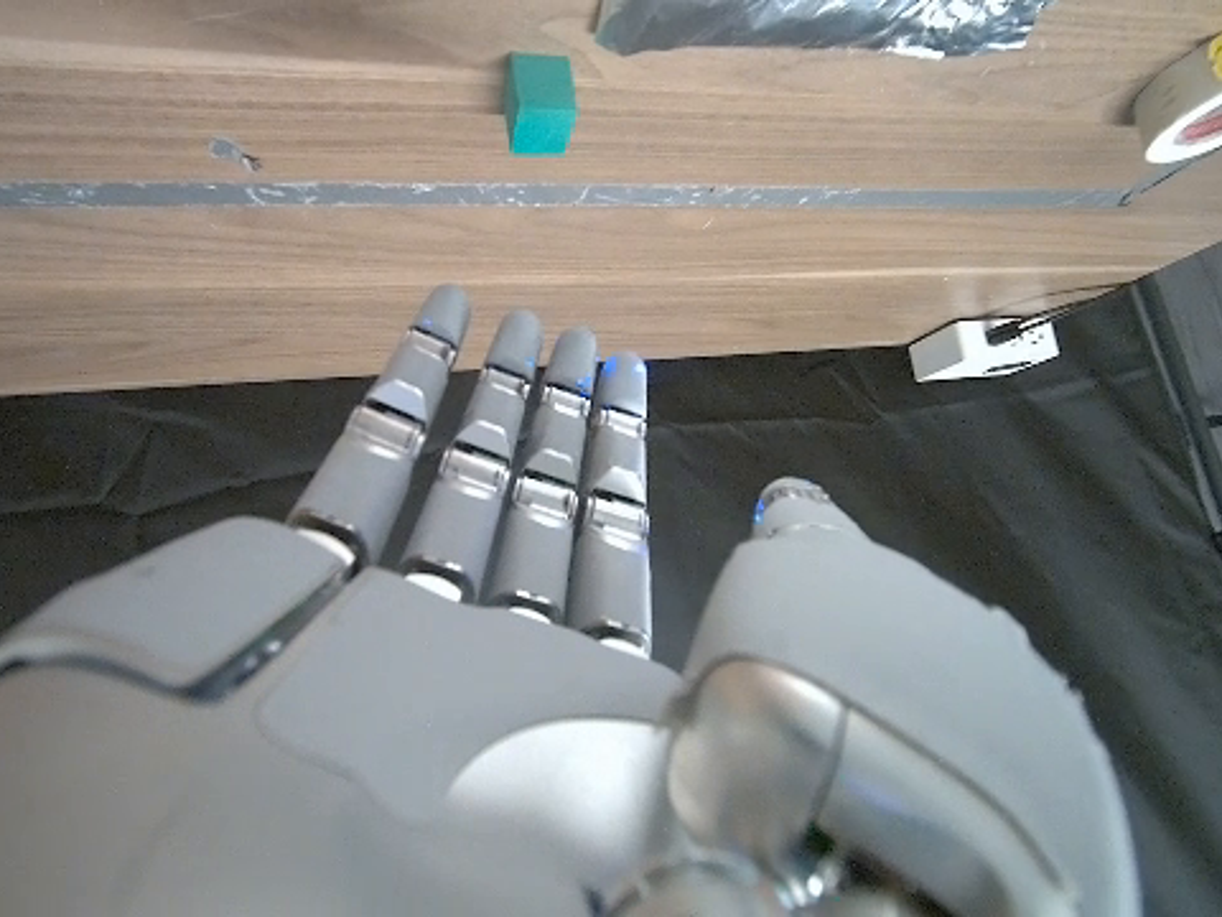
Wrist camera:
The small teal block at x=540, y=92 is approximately 2.9 cm in width.
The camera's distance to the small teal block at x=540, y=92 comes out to 23.8 cm.
